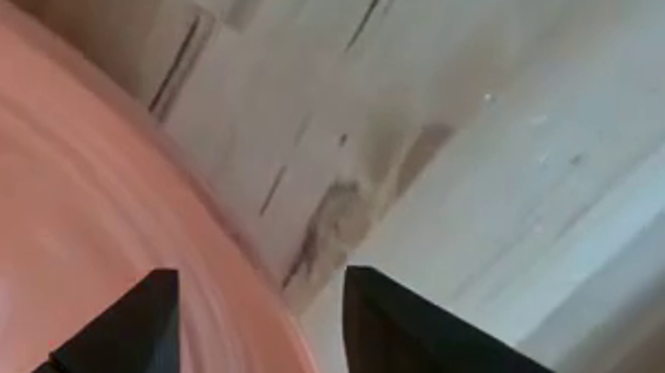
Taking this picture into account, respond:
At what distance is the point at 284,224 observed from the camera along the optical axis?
0.492ft

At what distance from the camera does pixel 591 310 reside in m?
0.166

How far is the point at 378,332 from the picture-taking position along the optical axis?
0.299 ft

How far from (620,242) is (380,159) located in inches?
2.08

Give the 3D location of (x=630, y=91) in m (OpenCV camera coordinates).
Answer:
(0.053, -0.018, 0.141)

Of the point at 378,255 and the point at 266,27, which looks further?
the point at 378,255

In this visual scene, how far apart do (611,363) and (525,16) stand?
86 mm

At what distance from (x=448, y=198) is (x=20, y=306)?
9.4cm

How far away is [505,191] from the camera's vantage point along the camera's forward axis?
15.0cm

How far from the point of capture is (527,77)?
0.138m

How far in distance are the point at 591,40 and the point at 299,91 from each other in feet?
0.171

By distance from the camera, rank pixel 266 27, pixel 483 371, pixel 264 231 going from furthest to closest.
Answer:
1. pixel 264 231
2. pixel 266 27
3. pixel 483 371

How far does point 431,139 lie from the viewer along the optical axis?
143mm

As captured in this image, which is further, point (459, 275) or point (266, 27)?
point (459, 275)

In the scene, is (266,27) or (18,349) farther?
(18,349)

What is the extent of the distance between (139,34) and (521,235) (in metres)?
0.087

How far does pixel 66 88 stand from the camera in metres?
0.118

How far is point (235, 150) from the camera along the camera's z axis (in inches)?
5.54

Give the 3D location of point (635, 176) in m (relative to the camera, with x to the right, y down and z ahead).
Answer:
(0.057, -0.002, 0.150)

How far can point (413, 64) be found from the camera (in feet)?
0.443

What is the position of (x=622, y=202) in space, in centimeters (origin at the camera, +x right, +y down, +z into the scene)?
(5.6, 0.3, 15.3)

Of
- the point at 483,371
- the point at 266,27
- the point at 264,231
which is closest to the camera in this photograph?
the point at 483,371

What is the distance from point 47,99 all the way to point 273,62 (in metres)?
0.042
